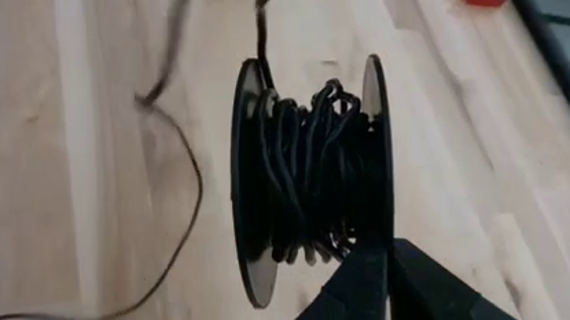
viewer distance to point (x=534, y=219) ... 399 mm
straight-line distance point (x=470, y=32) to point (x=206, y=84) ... 337 mm
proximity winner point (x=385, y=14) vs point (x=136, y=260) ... Point (x=136, y=260)
